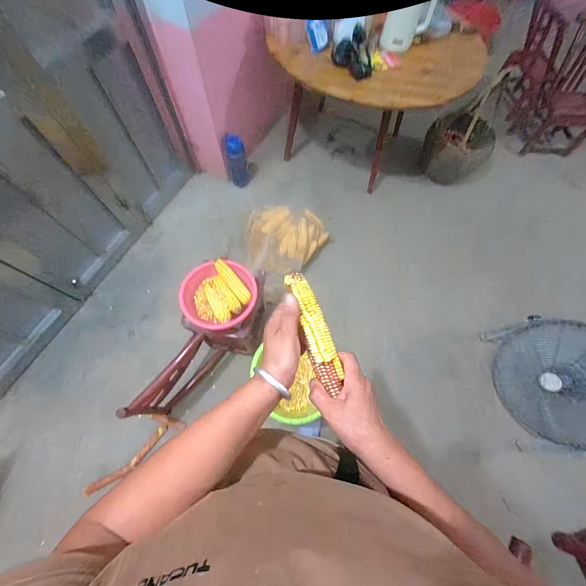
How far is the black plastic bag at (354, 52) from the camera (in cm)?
122.4
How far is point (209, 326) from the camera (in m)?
0.99
